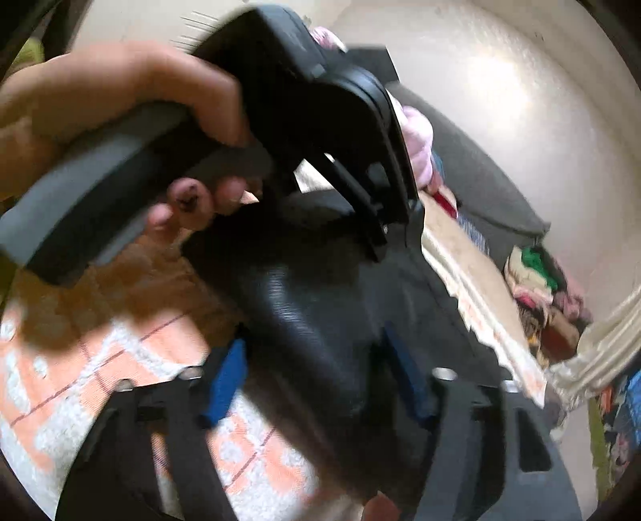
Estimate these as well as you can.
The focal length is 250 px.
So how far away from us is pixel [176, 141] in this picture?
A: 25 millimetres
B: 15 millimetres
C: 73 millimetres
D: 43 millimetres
C
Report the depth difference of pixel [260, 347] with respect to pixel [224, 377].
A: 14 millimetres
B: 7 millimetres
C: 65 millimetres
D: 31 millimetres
D
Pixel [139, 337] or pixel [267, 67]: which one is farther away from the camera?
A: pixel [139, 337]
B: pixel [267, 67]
A
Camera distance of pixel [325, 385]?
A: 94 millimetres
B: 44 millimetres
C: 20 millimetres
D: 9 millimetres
A
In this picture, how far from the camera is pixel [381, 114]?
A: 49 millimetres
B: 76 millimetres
B
